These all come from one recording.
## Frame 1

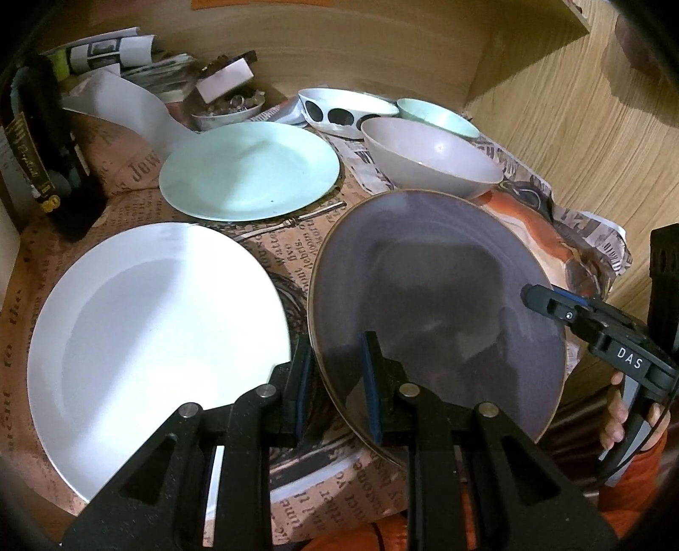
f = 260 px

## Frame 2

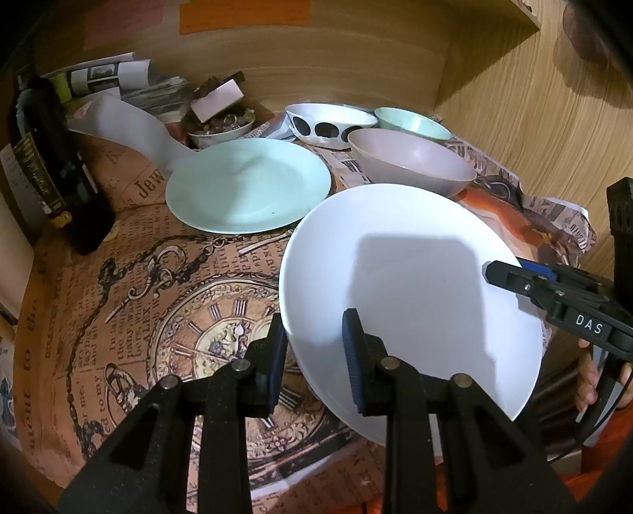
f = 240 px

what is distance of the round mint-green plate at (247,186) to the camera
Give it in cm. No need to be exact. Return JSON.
{"estimate_cm": 26}
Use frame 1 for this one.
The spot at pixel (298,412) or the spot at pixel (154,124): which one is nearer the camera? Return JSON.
{"estimate": "spot at pixel (298,412)"}
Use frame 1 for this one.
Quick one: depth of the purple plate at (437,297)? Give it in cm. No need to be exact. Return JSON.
{"estimate_cm": 18}
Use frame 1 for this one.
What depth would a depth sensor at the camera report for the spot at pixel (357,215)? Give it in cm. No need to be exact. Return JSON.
{"estimate_cm": 17}
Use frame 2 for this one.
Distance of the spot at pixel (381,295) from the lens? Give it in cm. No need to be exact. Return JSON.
{"estimate_cm": 17}
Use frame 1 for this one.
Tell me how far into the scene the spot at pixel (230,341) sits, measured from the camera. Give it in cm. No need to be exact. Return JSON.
{"estimate_cm": 14}
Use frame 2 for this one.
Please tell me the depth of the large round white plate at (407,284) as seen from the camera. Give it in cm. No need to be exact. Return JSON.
{"estimate_cm": 18}
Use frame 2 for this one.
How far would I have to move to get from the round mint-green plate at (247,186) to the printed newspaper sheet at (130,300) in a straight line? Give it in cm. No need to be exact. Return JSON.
{"estimate_cm": 17}
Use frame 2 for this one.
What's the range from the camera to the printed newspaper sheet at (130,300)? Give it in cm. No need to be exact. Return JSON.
{"estimate_cm": 16}
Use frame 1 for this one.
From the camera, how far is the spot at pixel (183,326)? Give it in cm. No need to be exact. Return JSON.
{"estimate_cm": 14}
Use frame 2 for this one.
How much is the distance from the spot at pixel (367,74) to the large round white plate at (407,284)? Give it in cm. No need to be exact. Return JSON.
{"estimate_cm": 39}
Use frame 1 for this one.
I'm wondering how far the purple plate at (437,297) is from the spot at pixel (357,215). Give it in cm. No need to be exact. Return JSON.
{"estimate_cm": 8}
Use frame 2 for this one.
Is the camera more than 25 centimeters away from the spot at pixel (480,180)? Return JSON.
{"estimate": true}
